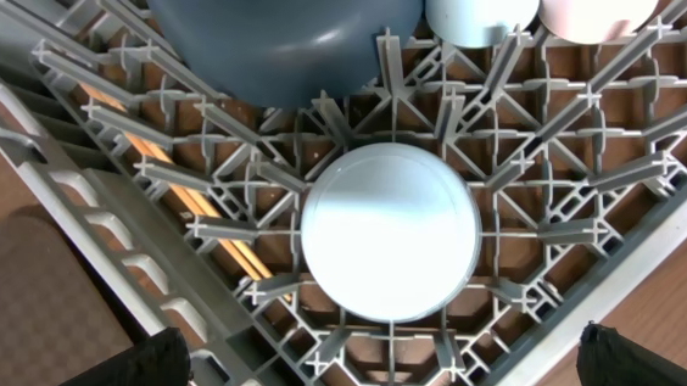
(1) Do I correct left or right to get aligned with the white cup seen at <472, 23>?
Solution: Right
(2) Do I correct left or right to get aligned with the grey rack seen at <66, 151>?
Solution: Left
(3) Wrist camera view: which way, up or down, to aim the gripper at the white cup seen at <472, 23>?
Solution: Up
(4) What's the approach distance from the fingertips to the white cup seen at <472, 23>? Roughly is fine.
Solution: Roughly 21 centimeters
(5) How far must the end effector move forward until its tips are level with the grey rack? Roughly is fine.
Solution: Roughly 21 centimeters
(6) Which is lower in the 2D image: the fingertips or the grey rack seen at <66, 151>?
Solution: The fingertips
